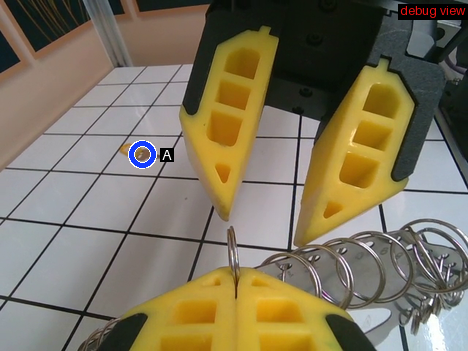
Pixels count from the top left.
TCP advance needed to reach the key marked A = 370mm
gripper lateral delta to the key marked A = Left: 150mm
